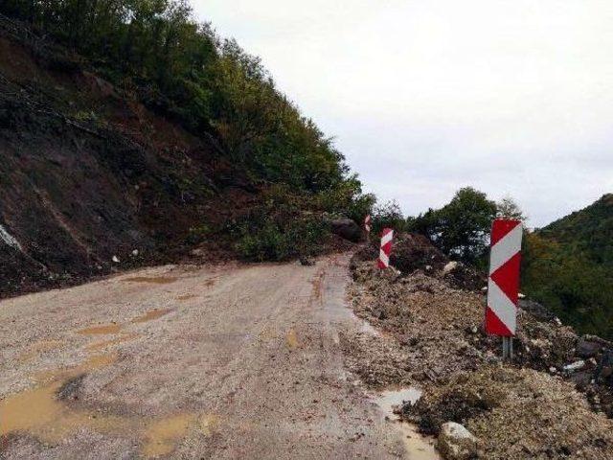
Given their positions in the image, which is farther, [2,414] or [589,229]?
[589,229]

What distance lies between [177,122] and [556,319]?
19115 mm

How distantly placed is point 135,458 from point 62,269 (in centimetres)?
822

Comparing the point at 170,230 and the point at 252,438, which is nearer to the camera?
the point at 252,438

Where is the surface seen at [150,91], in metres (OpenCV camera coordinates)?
(-7.16, -6.37, 21.88)

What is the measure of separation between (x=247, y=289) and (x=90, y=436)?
20.0 feet

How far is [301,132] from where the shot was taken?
2938 centimetres

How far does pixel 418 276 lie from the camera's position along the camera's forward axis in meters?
10.1

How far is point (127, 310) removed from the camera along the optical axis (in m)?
7.41

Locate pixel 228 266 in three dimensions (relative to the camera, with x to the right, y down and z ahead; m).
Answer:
(-2.11, 1.00, 12.85)

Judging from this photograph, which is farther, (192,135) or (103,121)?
(192,135)

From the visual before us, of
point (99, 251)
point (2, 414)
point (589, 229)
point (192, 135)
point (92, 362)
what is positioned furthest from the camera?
point (589, 229)

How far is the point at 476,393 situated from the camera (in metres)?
3.75

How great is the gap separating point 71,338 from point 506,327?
194 inches

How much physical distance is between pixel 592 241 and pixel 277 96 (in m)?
58.2

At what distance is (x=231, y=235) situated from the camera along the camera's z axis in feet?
50.1

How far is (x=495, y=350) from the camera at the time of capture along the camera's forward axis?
17.7 feet

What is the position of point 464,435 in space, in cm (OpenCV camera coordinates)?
(108, 140, 325)

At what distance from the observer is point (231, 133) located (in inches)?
900

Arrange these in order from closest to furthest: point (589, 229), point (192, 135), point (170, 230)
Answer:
point (170, 230), point (192, 135), point (589, 229)

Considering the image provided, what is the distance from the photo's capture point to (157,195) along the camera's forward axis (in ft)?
52.1

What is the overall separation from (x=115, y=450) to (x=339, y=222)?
612 inches

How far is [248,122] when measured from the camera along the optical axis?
23141 mm
